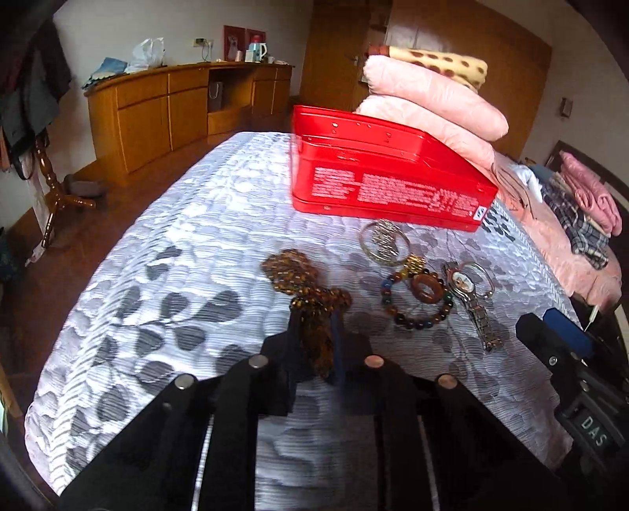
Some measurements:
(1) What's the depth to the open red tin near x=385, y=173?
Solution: 20.6 centimetres
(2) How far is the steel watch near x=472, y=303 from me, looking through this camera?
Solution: 17.5 centimetres
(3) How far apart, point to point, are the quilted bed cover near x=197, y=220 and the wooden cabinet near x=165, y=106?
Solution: 152.0 centimetres
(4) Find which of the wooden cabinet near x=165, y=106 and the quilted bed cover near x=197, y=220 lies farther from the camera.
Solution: the wooden cabinet
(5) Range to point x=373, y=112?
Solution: 85.9 centimetres
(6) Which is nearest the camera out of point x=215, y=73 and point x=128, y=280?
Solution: point x=128, y=280
